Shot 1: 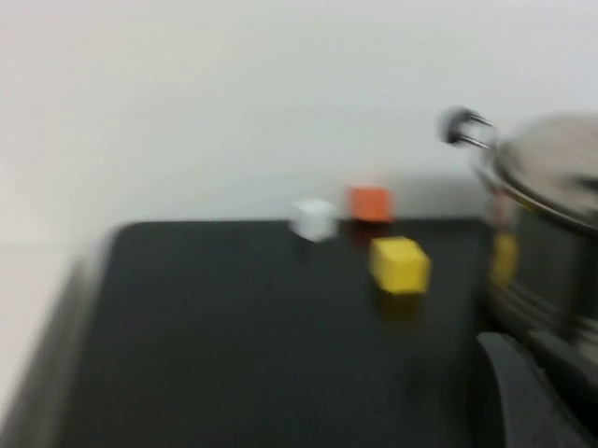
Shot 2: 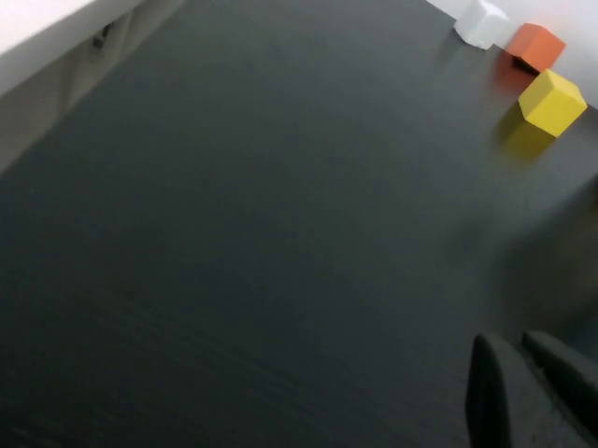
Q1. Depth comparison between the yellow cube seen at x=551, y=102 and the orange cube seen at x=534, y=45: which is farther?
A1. The orange cube.

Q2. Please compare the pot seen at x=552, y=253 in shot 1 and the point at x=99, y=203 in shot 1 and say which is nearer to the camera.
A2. The pot seen at x=552, y=253 in shot 1.

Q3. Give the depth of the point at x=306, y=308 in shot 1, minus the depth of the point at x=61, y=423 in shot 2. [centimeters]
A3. 37.6 cm.

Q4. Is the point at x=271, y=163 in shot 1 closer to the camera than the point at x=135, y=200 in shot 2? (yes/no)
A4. No.

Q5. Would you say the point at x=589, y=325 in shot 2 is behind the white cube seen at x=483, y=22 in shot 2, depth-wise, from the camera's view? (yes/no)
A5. No.

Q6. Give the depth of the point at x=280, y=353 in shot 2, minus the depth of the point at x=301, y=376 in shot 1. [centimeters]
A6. -24.6 cm.

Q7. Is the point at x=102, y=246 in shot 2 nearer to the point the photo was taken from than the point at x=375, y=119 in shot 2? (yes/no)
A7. Yes.

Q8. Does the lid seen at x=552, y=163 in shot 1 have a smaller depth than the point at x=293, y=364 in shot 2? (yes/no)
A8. No.

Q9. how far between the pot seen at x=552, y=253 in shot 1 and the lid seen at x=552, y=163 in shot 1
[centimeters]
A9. 6.8 cm.

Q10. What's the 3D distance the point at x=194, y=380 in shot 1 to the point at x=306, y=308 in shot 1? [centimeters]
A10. 13.2 cm.

